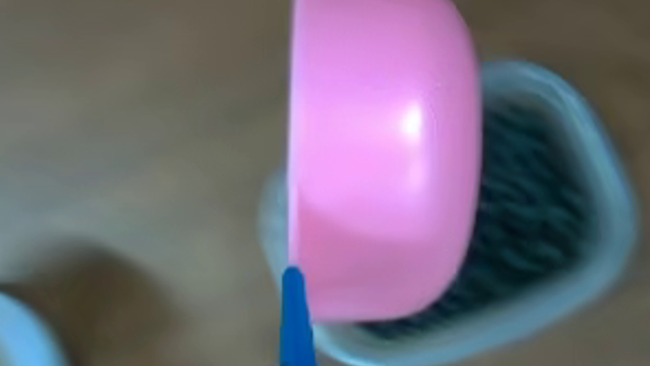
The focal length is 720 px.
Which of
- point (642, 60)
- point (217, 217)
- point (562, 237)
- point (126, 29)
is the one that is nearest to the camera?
point (562, 237)

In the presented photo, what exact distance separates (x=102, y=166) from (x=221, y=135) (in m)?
0.084

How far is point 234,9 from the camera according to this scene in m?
0.455

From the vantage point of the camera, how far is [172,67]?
18.12 inches

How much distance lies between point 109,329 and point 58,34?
20.1 centimetres

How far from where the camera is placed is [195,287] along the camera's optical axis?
43.7cm

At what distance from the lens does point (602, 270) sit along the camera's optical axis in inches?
12.42

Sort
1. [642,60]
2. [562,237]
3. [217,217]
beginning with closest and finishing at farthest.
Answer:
1. [562,237]
2. [642,60]
3. [217,217]

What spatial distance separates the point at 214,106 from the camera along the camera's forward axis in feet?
1.476

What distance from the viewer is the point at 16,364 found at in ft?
1.334

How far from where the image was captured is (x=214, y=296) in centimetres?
43.3

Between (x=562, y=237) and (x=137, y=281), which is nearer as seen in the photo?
(x=562, y=237)

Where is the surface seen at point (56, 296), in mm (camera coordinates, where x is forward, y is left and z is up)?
(458, 176, -74)

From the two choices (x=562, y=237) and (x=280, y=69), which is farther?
(x=280, y=69)

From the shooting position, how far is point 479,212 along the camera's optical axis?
1.162 ft

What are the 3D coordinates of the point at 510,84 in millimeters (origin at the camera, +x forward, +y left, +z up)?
(339, -86, 45)

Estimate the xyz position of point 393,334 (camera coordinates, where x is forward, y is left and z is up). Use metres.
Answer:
(0.339, -0.033, -0.073)

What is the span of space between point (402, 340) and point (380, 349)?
11 millimetres

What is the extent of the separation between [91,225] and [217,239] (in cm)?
8.8

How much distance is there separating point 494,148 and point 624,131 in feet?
0.276

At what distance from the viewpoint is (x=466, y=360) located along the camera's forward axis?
39.2cm

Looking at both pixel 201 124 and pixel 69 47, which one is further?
pixel 69 47

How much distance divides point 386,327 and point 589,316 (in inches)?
4.65
